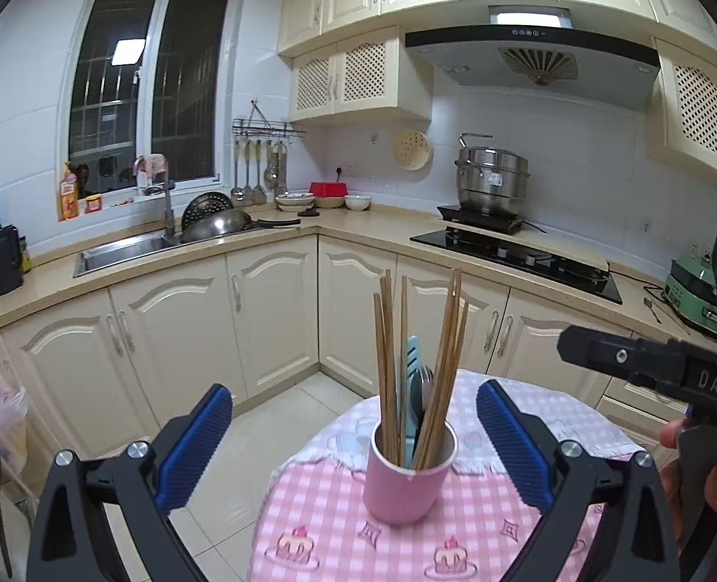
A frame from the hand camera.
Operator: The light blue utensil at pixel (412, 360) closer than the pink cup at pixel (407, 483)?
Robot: no
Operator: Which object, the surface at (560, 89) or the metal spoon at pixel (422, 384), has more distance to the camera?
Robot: the surface at (560, 89)
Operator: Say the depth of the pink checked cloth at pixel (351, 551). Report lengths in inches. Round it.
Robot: 9 inches
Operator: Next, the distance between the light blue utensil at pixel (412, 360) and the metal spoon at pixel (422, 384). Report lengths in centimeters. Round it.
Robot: 3 centimeters
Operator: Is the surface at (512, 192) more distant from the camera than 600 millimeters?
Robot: yes
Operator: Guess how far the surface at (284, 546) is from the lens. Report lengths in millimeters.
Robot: 215 millimeters
